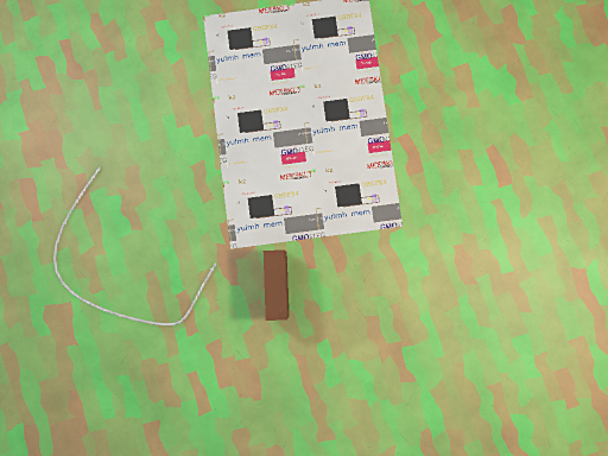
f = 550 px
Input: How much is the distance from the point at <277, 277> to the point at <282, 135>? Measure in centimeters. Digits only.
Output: 18.1
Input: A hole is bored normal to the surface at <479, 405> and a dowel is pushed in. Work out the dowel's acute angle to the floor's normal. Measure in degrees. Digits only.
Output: 0
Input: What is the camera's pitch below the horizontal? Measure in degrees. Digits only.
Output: 84
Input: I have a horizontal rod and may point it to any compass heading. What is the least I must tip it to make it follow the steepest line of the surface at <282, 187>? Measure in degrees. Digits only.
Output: 0
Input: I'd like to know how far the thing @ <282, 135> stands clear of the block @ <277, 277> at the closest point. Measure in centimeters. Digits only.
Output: 1.1
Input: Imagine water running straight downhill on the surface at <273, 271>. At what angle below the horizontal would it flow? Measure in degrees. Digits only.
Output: 0
